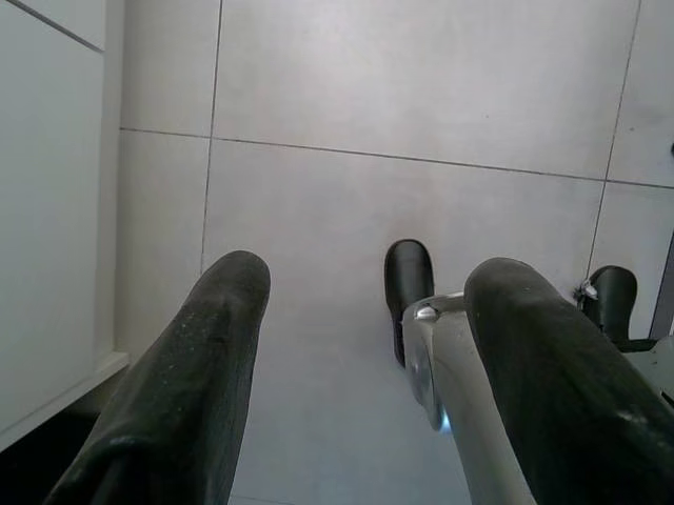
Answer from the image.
<question>Is the point at 80,136 in excess of 90 cm from the lens?</question>
<answer>No</answer>
<question>Camera distance of the point at 83,37? (Unit: cm)</question>
<answer>About 50.6 cm</answer>
<question>Estimate how far the point at 83,37 lies from the point at 643,193 in the physical scene. (Unit: cm)</question>
<answer>About 76.9 cm</answer>
<question>Estimate how far from the lens the point at 587,213 is. (Unit: cm)</question>
<answer>About 62.2 cm</answer>
<question>I'd like the distance from the camera to the point at 630,275. (Unit: cm)</question>
<answer>About 62.5 cm</answer>
<question>Between the point at 234,399 and the point at 344,274, which is at greater depth?</question>
<answer>The point at 344,274</answer>
<question>how far is the point at 234,399 from the point at 587,213 in real life
(Unit: cm)</question>
<answer>About 67.3 cm</answer>
<question>How far is the point at 643,193 from where the picture was taken? (Unit: cm)</question>
<answer>About 61.5 cm</answer>
